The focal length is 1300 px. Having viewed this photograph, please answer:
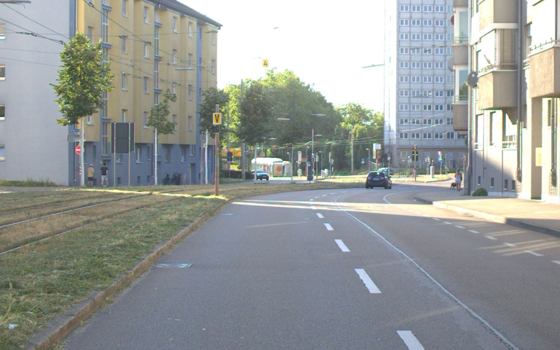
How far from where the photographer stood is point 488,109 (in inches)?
2195

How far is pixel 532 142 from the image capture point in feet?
146

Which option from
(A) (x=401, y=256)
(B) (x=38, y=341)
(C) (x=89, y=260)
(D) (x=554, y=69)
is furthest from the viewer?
(D) (x=554, y=69)

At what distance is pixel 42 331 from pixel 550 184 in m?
34.1

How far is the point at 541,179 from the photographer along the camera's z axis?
42.9 metres

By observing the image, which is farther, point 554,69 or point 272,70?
point 272,70

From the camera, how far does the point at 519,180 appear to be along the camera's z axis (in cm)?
4717

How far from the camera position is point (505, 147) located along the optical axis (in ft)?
169

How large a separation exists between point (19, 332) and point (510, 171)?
40533 millimetres

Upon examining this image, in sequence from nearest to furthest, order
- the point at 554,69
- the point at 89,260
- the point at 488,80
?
the point at 89,260 < the point at 554,69 < the point at 488,80

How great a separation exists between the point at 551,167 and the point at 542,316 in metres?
31.0

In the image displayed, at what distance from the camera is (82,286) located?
13167mm

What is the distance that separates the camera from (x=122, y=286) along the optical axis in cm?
1398

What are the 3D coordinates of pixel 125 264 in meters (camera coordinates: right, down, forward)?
(-1.94, 1.12, 16.41)

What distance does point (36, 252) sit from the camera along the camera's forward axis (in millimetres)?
19239

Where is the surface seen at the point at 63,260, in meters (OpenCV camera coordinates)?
(-2.85, 1.12, 17.26)

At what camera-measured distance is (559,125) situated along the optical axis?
131 feet

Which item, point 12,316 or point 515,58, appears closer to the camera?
point 12,316

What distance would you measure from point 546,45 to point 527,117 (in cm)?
423

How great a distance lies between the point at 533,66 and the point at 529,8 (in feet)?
7.11

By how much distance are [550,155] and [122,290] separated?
30.9m

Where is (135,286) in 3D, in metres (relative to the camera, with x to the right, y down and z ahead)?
(-1.62, 1.24, 14.63)

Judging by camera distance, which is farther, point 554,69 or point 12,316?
point 554,69
